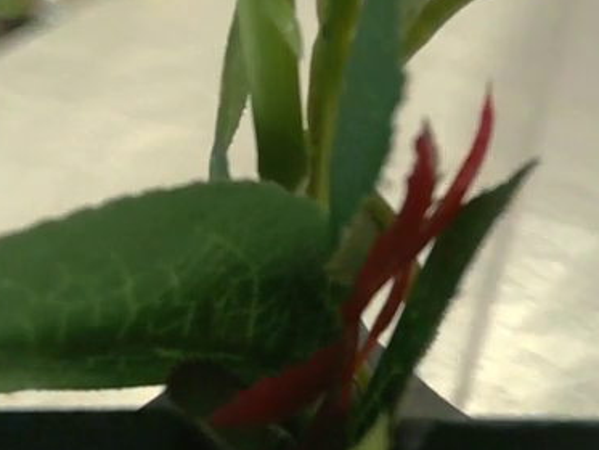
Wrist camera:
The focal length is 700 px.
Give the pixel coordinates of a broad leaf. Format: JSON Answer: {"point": [71, 294]}
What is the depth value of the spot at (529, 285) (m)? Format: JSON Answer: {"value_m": 0.275}
